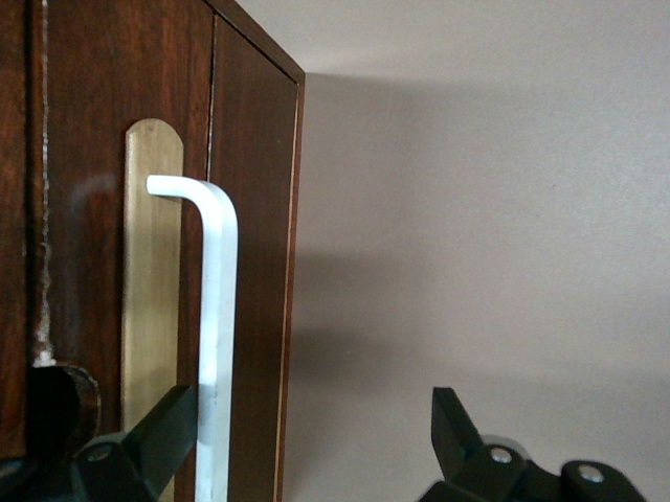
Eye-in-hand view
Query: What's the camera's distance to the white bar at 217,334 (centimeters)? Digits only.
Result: 14.4
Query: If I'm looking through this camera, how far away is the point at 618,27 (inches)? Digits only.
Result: 9.2
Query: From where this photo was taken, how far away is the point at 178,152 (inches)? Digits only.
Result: 6.5
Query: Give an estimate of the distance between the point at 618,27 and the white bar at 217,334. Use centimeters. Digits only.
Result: 27.7
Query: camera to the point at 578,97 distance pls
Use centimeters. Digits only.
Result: 24.3
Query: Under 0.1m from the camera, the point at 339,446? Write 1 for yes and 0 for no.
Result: 0
